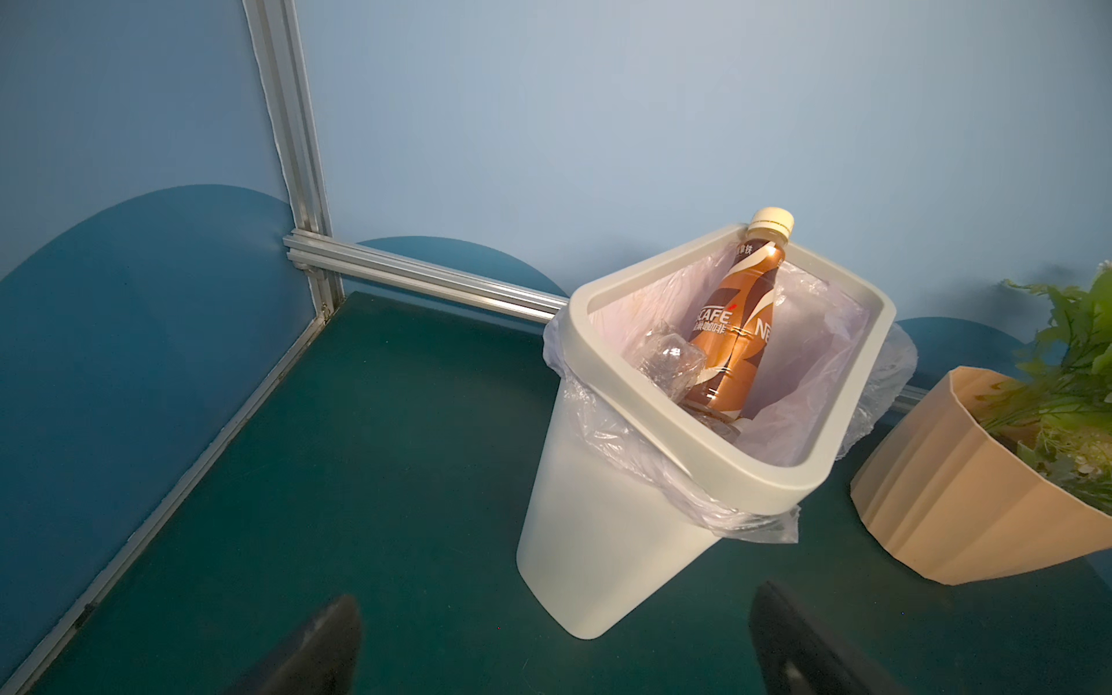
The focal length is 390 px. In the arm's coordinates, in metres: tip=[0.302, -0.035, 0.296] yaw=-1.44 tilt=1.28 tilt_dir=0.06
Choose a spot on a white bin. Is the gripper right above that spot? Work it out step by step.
White bin: at (608, 539)
Where the gripper would land: below the picture
Offset right in the picture ≈ 0.068 m
Offset up in the picture ≈ 0.076 m
Picture right, in the arm's axes = (cos(yaw), sin(yaw)) = (cos(-1.44), sin(-1.44)) = (0.130, -0.991)
Picture up, in the arm's axes = (-sin(yaw), cos(yaw)) = (0.991, 0.130)
Move = offset right × picture right + offset up × picture up = 0.068 × (0.130, -0.991) + 0.076 × (0.991, 0.130) = (0.084, -0.058) m
Target = tip + move = (0.302, -0.035) + (0.084, -0.058) = (0.386, -0.093) m
Distance to move = √(0.084² + (-0.058)²) = 0.102 m
Lined up (within 0.02 m)? 0.102 ≥ 0.02, so no
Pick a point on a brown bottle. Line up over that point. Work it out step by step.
Brown bottle: at (735, 317)
Where the gripper would land: below the picture
Offset right in the picture ≈ 0.155 m
Offset up in the picture ≈ 0.204 m
Picture right, in the arm's axes = (cos(yaw), sin(yaw)) = (cos(-1.44), sin(-1.44)) = (0.130, -0.991)
Picture up, in the arm's axes = (-sin(yaw), cos(yaw)) = (0.991, 0.130)
Move = offset right × picture right + offset up × picture up = 0.155 × (0.130, -0.991) + 0.204 × (0.991, 0.130) = (0.222, -0.127) m
Target = tip + move = (0.302, -0.035) + (0.222, -0.127) = (0.524, -0.162) m
Distance to move = √(0.222² + (-0.127)²) = 0.256 m
Lined up already (within 0.02 m)? 0.256 ≥ 0.02, so no
